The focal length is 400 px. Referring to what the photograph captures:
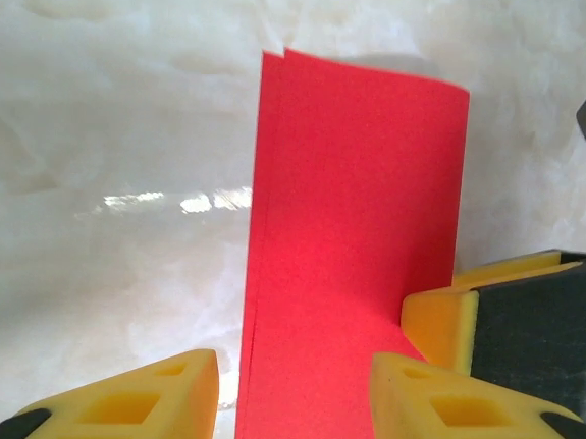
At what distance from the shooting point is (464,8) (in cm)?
18.5

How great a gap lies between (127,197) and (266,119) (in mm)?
52

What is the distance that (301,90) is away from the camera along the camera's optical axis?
14.4 centimetres

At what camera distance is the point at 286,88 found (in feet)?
0.462

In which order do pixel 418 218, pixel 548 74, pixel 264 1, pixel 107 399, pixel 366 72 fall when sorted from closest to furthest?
pixel 107 399 < pixel 264 1 < pixel 366 72 < pixel 418 218 < pixel 548 74

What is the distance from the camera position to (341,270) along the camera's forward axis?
16.1 cm

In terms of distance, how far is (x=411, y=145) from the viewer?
17.4 cm

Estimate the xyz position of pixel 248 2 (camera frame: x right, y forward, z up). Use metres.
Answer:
(-0.015, 0.130, 0.071)

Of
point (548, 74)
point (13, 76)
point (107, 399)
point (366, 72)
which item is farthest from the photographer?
point (548, 74)

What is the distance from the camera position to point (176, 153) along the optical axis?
12.3 cm

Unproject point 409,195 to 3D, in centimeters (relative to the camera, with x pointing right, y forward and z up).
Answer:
(5.1, 17.6, 1.1)

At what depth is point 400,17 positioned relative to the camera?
0.541 ft

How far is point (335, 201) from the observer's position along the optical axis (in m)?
0.157

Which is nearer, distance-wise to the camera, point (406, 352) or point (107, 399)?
point (107, 399)

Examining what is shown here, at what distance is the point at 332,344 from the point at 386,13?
13.5cm

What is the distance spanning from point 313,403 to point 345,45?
5.54 inches

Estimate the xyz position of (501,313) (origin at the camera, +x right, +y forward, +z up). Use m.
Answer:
(0.057, 0.109, -0.026)

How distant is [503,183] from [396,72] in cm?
9.5

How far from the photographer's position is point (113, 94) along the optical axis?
113 mm

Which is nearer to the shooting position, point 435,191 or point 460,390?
point 460,390

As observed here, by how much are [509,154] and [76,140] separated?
205 mm

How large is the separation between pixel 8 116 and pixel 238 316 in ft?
0.292
